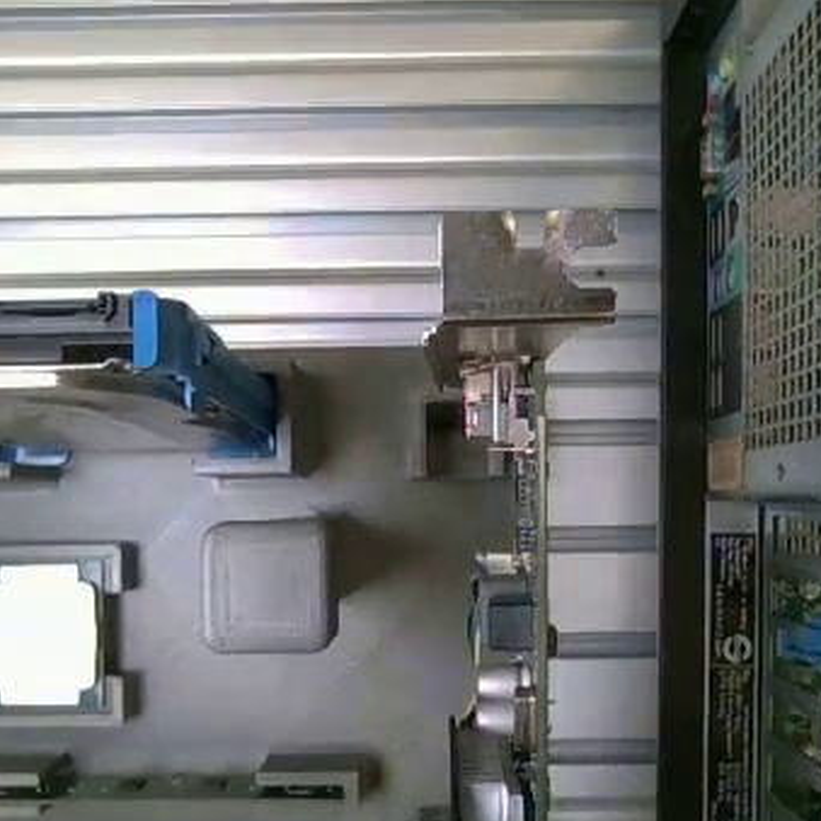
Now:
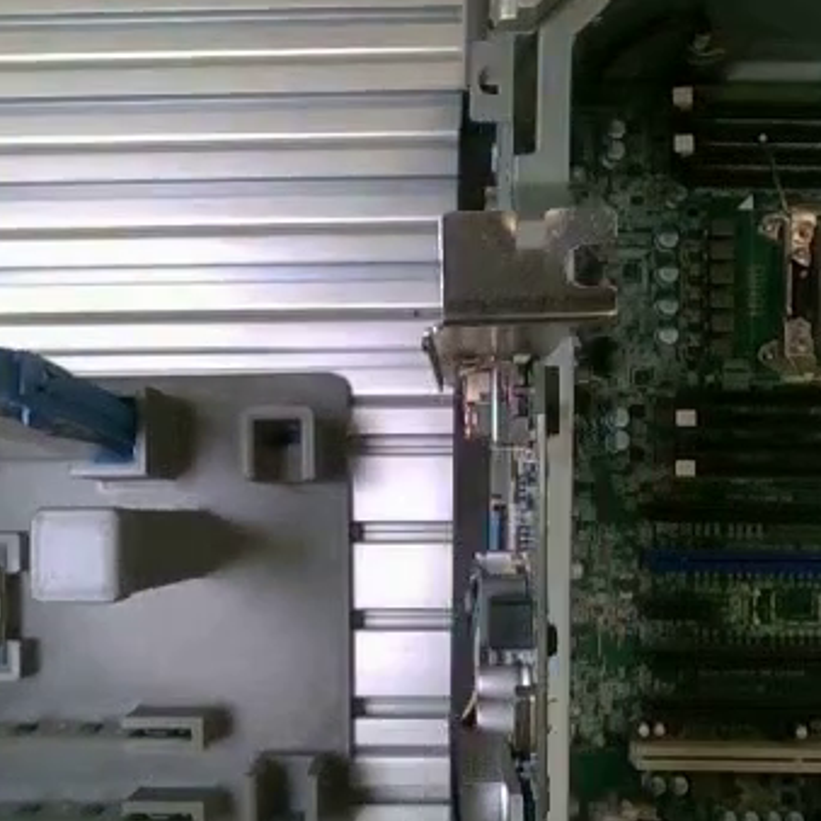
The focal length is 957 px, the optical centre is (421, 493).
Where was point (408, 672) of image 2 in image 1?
[602, 708]
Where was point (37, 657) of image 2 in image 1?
[141, 696]
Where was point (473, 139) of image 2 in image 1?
[689, 56]
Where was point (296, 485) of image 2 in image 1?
[469, 483]
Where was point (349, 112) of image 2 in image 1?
[516, 26]
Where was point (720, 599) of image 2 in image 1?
out of view
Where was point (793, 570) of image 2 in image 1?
out of view
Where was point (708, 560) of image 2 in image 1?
out of view
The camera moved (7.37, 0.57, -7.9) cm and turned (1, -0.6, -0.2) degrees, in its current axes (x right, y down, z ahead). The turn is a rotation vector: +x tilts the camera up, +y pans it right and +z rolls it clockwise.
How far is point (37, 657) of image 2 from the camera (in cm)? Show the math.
Same point in image 1: (141, 696)
Lens distortion: small
Corrected for the turn = (141, 696) rotated by (-1, 0.6, 0.2) degrees = (150, 712)
Disparity in x = 150 − 37 = 113 px
Pixels from centre = 150 − 421 = -271 px
Depth = (focal length × move right − pixels from centre × move ahead) / disparity = (957 × 7.37 − (-271) × (-7.9)) / 113 = (7053.09 − 2140.9) / 113 = 4912.19 / 113 = 43.5 cm
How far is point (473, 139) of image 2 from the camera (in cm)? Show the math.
Same point in image 1: (689, 56)
Lens distortion: small
Corrected for the turn = (689, 56) rotated by (-1, 0.6, 0.2) degrees = (699, 76)
Disparity in x = 699 − 473 = 226 px
Pixels from centre = 699 − 421 = 278 px
Depth = (focal length × move right − pixels from centre × move ahead) / disparity = (957 × 7.37 − 278 × (-7.9)) / 226 = (7053.09 − (-2196.2)) / 226 = 9249.29 / 226 = 40.9 cm
